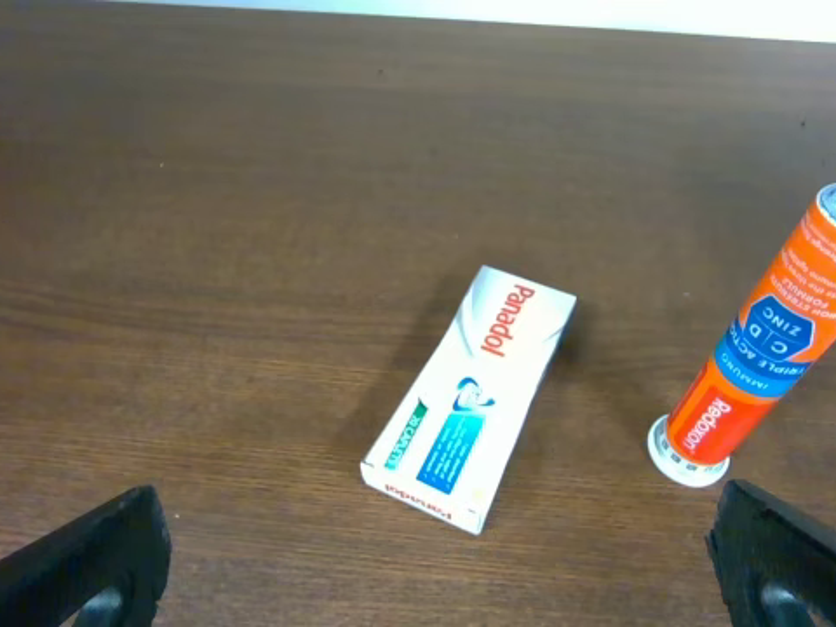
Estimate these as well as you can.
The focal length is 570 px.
The white box at (434, 462) is approximately 0.046 m in width.
